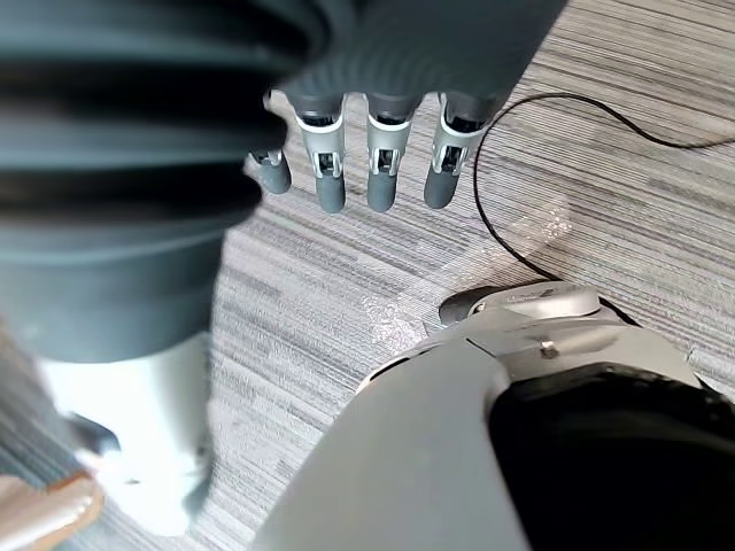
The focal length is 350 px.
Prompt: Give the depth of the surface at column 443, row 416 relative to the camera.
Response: Approximately 11.5 centimeters.

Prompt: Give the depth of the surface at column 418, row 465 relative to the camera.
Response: Approximately 9.7 centimeters.

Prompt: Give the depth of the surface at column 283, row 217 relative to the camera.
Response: Approximately 65.5 centimeters.

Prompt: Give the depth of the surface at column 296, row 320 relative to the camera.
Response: Approximately 64.4 centimeters.

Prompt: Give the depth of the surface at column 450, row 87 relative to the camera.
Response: Approximately 7.8 centimeters.

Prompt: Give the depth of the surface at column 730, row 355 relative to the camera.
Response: Approximately 45.3 centimeters.

